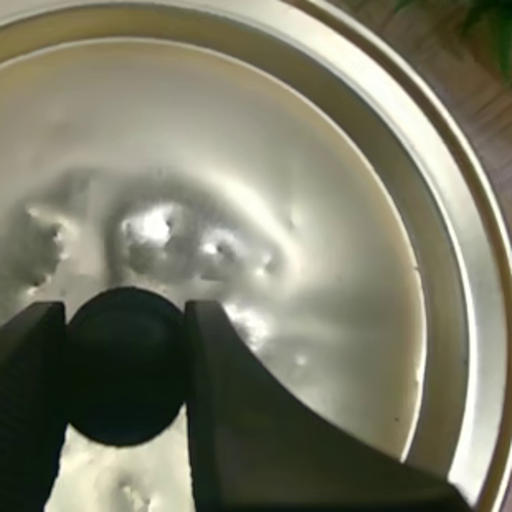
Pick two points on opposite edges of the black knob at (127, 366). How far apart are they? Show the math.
Physical span ≈ 2.8 cm
Endpoints: (127, 288), (127, 446)
Span in pixels = 446 - 288 = 158 px
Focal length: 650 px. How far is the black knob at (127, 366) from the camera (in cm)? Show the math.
Distance = focal length · physical span / span in pixels = 650 · 2.8 / 158 = 11.5 cm
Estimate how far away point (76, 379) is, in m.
0.117
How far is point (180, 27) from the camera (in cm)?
14.6
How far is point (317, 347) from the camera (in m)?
0.146
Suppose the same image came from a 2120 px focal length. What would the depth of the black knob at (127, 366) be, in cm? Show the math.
Distance = focal length · physical span / span in pixels = 2120 · 2.8 / 158 = 37.6 cm
